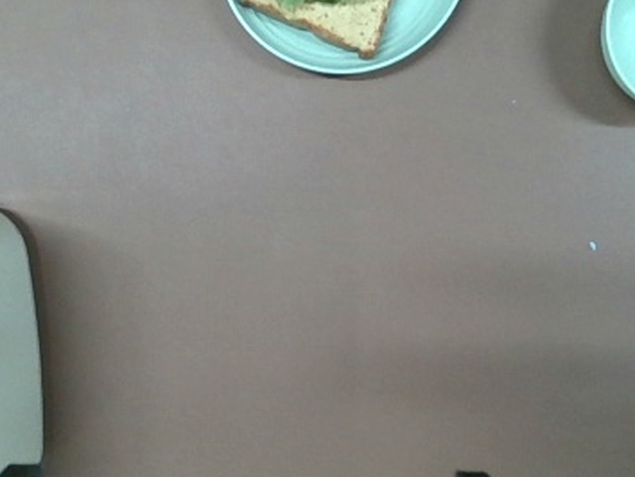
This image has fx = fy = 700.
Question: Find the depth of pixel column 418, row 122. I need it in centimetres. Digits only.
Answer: 57.2

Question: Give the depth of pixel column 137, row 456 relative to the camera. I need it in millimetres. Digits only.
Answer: 602

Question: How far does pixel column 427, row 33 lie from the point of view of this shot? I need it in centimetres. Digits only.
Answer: 55.1

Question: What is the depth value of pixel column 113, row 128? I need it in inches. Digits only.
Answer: 22.8

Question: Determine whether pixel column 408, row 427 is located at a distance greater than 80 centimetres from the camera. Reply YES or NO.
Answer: NO

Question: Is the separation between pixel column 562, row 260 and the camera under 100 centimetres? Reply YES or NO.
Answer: YES

